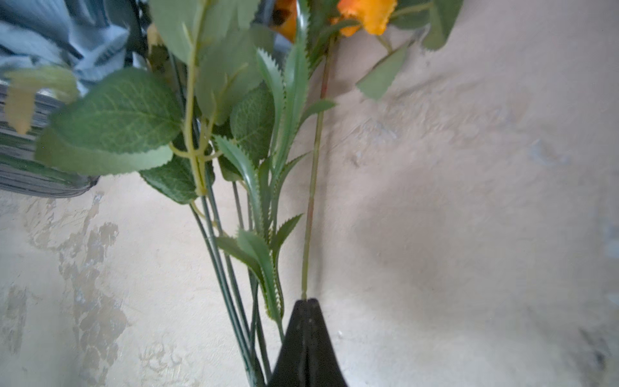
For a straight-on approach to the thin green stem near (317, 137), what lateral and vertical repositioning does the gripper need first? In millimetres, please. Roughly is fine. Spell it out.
six millimetres to the right, fifty-two millimetres up
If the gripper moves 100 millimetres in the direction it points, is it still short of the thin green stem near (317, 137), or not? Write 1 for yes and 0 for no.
0
